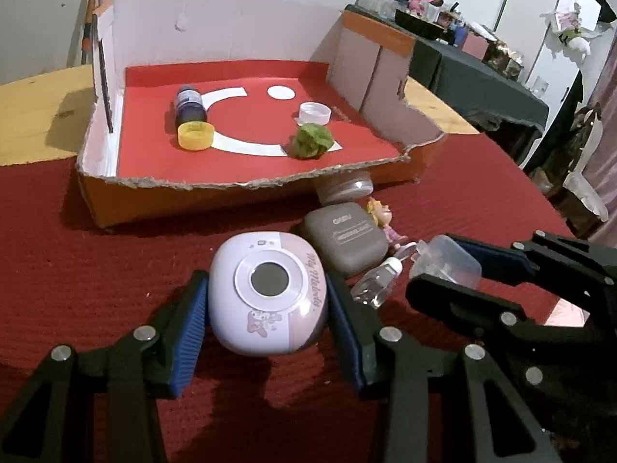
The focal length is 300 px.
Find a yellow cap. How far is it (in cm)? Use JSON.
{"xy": [195, 134], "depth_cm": 23.1}
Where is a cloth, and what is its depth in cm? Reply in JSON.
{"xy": [24, 263], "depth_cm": 13.8}
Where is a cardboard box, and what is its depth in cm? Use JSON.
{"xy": [222, 43], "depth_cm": 30.1}
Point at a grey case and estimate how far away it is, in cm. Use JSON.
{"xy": [342, 233], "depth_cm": 17.5}
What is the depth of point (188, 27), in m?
0.273
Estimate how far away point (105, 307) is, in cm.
13.6
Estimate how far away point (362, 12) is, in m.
1.085
